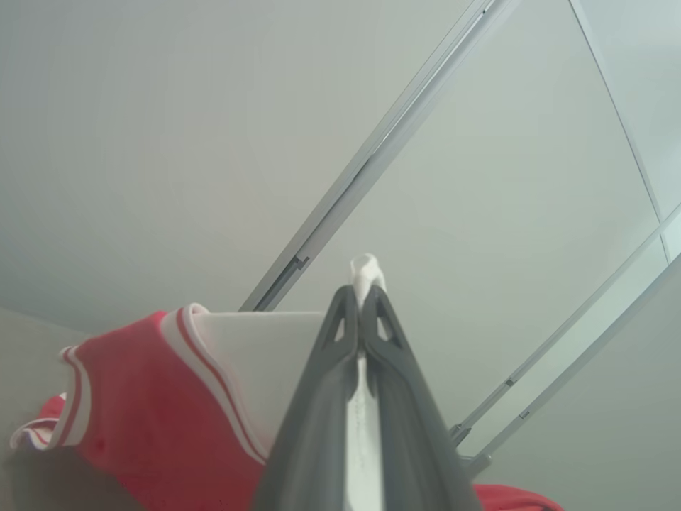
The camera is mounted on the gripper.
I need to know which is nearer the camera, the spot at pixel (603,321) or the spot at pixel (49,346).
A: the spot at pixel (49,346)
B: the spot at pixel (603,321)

A

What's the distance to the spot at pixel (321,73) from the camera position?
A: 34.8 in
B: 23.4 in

B

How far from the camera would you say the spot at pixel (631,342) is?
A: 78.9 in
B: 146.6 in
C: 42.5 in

C

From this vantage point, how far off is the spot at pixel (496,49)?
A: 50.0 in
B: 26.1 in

B

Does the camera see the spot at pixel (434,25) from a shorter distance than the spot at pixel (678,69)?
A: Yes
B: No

A

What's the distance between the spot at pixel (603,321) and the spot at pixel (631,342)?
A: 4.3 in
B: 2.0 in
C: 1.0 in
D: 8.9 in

A

